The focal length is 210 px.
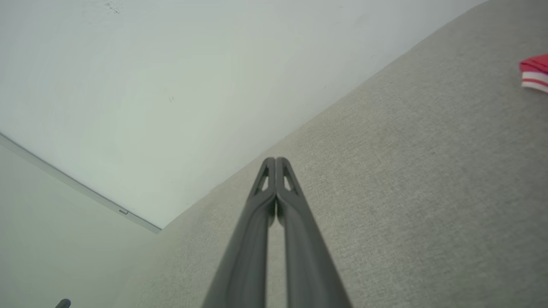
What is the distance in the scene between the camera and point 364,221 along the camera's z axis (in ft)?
0.646

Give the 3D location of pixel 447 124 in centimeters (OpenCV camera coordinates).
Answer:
(17.7, -2.7, 20.6)

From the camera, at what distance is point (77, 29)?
0.551 m

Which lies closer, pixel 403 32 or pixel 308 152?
pixel 308 152

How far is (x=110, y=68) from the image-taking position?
1.996 ft

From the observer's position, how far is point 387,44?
0.526 metres

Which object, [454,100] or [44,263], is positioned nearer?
[454,100]

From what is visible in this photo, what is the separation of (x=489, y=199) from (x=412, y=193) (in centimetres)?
5.2

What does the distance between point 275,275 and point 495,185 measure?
0.211 meters

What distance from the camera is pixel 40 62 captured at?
59.4 cm

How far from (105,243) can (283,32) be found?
1.080m

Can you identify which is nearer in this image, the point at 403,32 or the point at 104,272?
the point at 403,32

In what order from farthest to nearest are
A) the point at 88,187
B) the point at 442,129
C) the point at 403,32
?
the point at 88,187, the point at 403,32, the point at 442,129

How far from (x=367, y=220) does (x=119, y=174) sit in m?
0.962

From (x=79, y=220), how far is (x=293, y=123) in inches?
38.22

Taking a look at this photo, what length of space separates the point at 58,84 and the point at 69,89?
0.136 feet

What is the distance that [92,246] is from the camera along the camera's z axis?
830mm

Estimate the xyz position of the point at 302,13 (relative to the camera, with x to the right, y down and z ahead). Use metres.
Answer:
(0.073, -0.339, 0.504)

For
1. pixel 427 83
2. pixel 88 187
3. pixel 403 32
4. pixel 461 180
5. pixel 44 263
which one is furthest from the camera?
pixel 88 187

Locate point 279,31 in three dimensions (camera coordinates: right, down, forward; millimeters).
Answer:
(18, -307, 530)

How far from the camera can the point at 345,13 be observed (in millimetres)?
498

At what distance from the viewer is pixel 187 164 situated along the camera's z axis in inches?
30.85

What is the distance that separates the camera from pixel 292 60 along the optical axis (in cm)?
56.5
